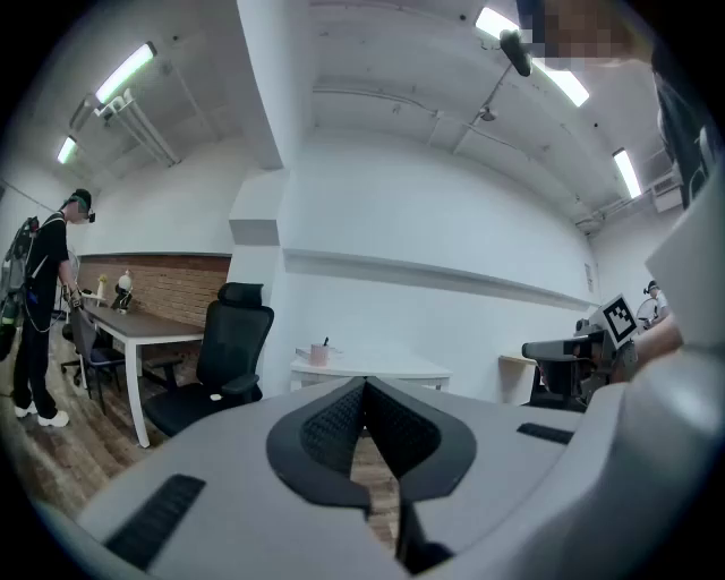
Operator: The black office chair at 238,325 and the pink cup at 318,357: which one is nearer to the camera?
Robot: The pink cup
